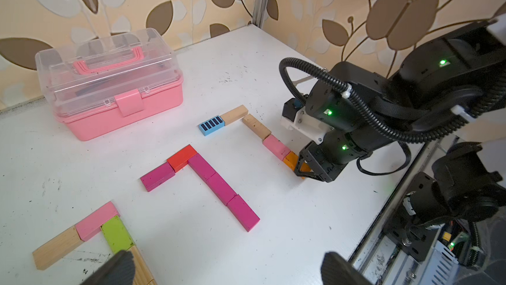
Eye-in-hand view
8 centimeters of clearance, enough for the wood block at x=56, y=248? (Y/N)
Answer:
Y
